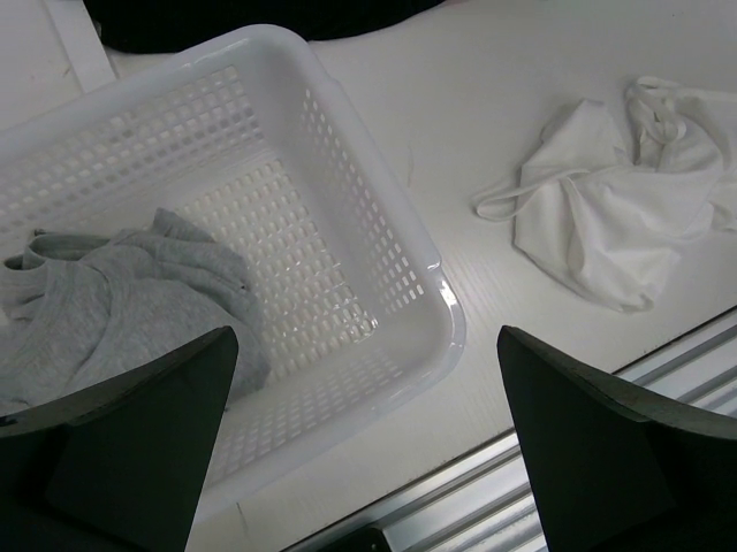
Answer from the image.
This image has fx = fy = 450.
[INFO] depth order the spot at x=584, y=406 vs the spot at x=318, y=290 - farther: the spot at x=318, y=290
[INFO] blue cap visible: no
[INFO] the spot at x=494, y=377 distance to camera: 377 mm
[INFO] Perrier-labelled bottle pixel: not visible
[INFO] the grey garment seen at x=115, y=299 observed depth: 287 mm
